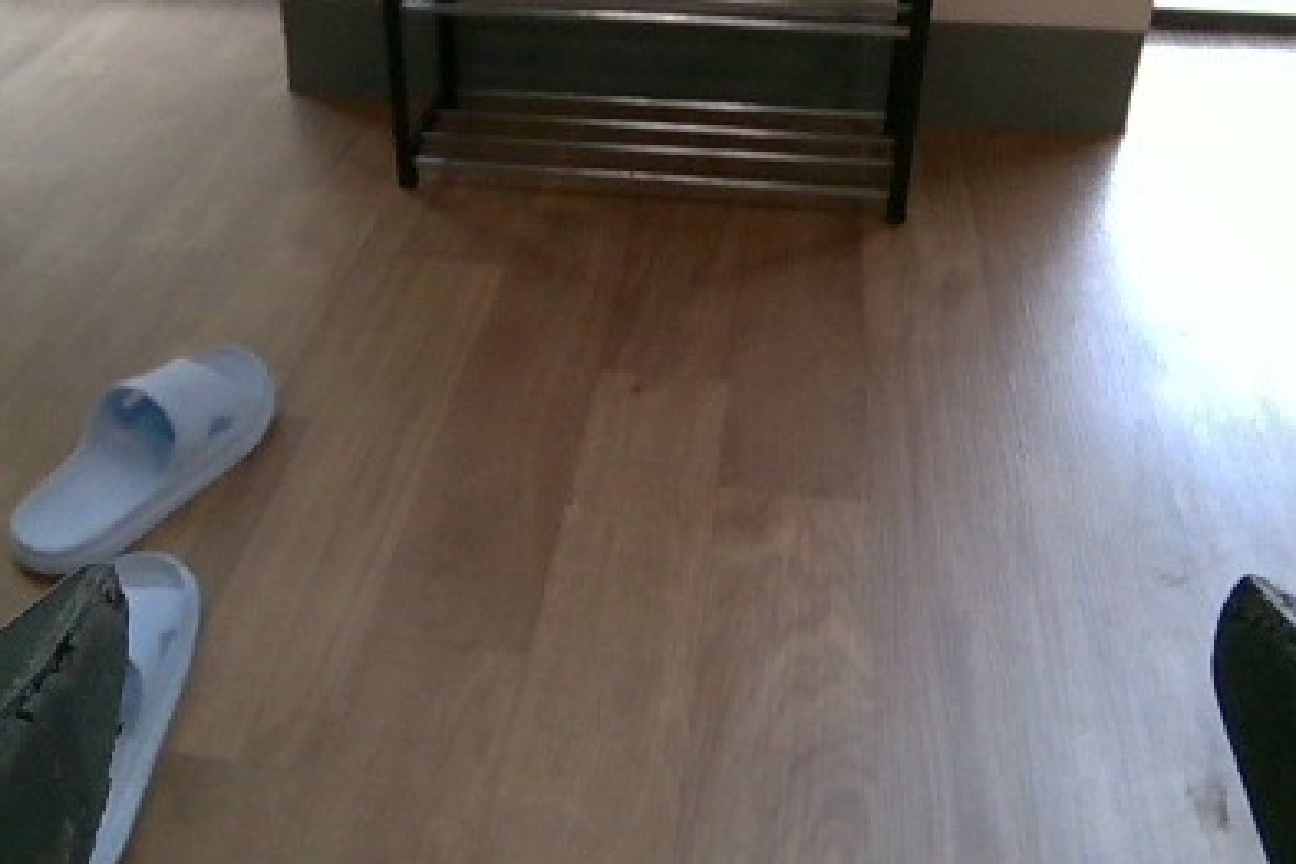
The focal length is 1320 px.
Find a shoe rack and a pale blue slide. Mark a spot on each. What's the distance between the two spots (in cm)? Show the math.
Shoe rack: pixel (737, 150), depth ≈ 137.9 cm
Pale blue slide: pixel (173, 430), depth ≈ 91.5 cm
Gap across the image ≈ 51.9 cm
Depth gap = 137.9 - 91.5 = 46.4 cm
Distance = sqrt(gap across the image^2 + depth gap^2) = sqrt(51.9^2 + 46.4^2) = 69.6 cm
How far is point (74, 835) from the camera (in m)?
0.089
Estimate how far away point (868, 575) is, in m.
0.846
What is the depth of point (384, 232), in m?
1.222
